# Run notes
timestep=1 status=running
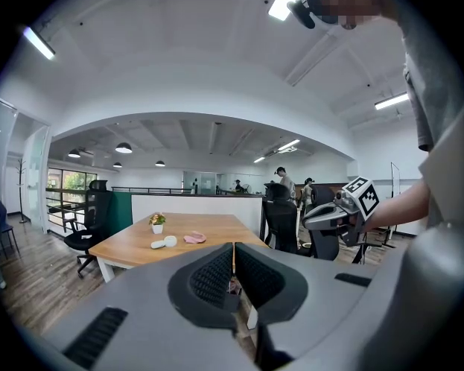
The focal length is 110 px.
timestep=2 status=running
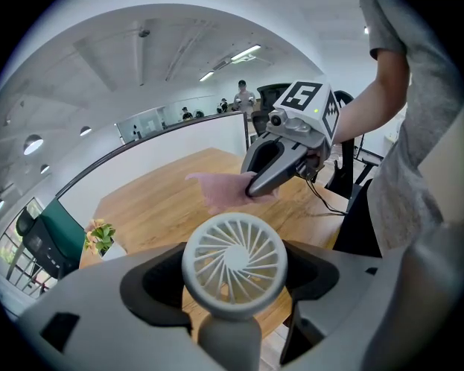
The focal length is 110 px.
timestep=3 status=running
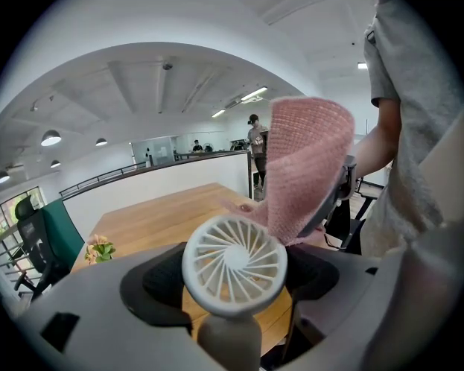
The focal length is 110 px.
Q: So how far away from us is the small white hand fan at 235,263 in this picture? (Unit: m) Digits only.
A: 0.08
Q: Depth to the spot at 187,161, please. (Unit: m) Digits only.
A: 0.91
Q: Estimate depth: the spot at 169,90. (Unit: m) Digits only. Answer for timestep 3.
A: 2.98
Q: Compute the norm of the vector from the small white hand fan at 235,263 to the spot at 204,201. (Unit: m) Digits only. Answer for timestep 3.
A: 0.66
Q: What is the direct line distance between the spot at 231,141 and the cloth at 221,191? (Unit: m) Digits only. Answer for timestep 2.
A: 1.08
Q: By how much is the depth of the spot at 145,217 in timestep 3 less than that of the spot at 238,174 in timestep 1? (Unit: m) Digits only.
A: 4.93
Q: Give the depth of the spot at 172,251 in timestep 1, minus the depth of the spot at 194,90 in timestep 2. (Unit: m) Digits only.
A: -4.01
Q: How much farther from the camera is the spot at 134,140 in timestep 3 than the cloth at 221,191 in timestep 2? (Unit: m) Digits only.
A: 3.97
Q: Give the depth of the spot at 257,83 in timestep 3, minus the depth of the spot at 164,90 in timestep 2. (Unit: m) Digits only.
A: -0.80
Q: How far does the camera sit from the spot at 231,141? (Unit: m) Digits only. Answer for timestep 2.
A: 1.11
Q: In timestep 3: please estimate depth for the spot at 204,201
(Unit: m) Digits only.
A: 0.72
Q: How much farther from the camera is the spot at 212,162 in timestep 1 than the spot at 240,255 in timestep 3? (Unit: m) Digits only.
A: 5.26
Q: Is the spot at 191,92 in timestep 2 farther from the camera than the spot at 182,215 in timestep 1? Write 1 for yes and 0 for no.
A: 1
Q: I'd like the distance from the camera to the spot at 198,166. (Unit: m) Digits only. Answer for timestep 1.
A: 5.25
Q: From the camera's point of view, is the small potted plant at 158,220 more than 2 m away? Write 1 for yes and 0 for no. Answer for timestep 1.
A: 0
